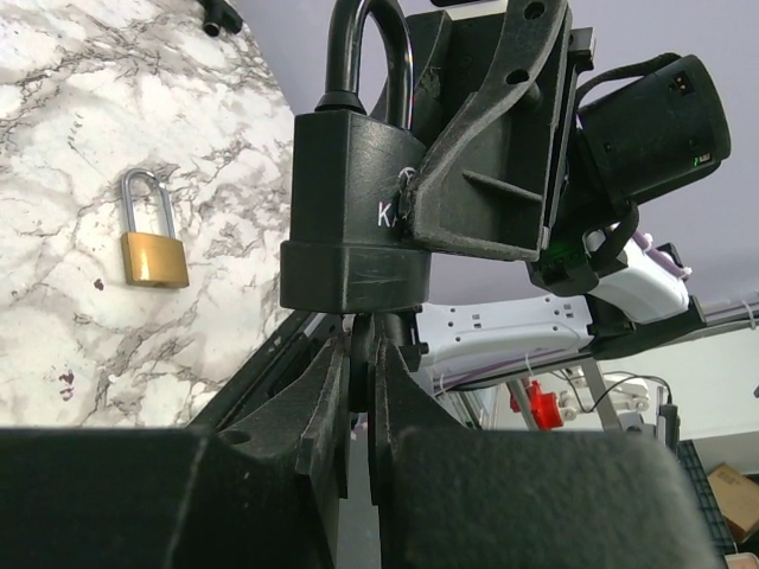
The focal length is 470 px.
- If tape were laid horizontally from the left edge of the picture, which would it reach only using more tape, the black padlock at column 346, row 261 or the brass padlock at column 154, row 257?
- the black padlock
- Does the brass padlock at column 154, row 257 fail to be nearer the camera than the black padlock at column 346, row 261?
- yes
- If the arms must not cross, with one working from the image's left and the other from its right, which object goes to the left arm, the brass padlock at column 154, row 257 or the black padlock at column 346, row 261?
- the brass padlock
